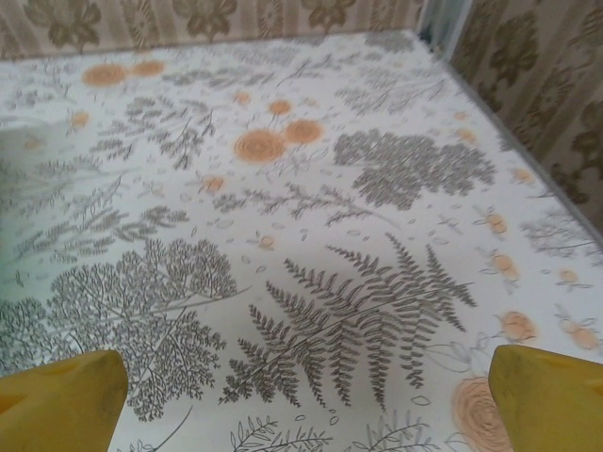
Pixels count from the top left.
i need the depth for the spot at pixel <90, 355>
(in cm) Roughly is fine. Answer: Somewhere near 9 centimeters.
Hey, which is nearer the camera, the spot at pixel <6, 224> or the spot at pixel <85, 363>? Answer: The spot at pixel <85, 363>.
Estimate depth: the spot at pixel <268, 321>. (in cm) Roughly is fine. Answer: It's roughly 21 centimeters from the lens.
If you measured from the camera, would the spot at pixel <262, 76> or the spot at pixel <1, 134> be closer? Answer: The spot at pixel <1, 134> is closest.
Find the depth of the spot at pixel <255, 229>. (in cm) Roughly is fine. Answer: Somewhere near 25 centimeters.
